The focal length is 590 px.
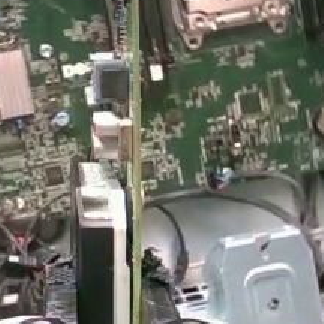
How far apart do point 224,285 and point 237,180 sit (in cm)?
9.3

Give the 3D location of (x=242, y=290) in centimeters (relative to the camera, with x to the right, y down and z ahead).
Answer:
(4.0, 6.6, 32.2)

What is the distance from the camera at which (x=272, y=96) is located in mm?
392

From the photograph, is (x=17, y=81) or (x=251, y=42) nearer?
(x=17, y=81)

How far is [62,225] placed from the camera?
1.266ft

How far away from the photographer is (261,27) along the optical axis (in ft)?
1.259

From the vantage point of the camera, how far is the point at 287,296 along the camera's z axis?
0.325 meters

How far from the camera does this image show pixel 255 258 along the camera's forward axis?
1.049ft

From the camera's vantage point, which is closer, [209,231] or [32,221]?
[32,221]

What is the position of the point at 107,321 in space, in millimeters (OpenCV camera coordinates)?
(-12, 34, 130)

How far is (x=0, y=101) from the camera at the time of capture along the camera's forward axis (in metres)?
0.356

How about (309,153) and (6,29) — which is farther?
(309,153)

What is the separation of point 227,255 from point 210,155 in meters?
0.090

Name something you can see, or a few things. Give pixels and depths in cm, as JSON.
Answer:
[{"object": "gpu", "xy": [102, 249], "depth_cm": 12.9}, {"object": "motherboard", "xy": [260, 99], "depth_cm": 39.1}]

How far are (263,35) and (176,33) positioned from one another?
5.6cm

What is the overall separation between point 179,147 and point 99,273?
262 mm

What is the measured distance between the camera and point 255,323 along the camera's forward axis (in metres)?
0.325

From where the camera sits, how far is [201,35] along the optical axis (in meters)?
0.377
